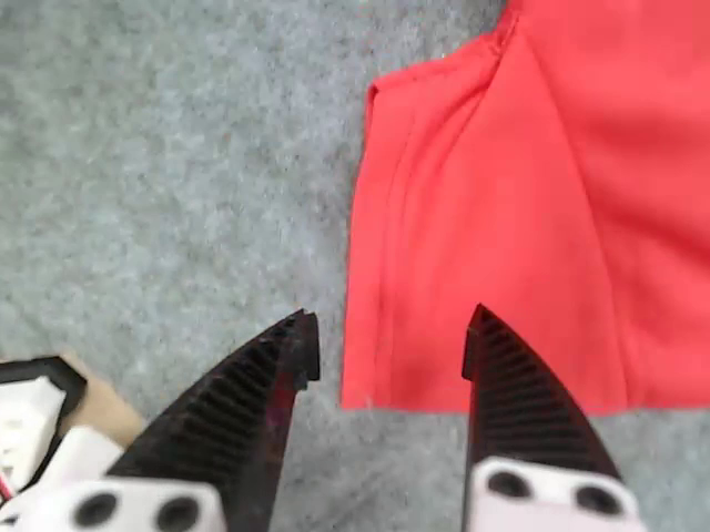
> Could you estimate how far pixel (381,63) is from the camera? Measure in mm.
Roughly 143 mm from the viewpoint.
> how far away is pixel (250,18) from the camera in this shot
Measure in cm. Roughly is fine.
Roughly 14 cm.
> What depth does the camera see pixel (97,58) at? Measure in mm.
Its depth is about 134 mm.
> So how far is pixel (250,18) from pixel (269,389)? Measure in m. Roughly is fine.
Roughly 0.10 m in a straight line.
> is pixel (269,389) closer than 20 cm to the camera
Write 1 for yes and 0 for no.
1
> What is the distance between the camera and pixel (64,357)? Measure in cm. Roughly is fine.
Maybe 16 cm.
